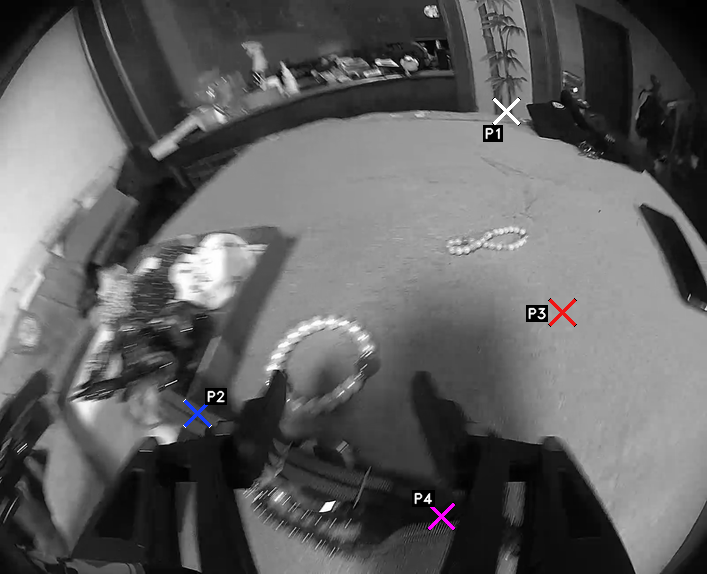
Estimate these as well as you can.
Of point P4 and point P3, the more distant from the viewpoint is point P3.
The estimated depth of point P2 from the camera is 12cm.
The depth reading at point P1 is 57cm.
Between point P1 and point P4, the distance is 96cm.
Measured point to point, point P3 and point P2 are 24cm apart.
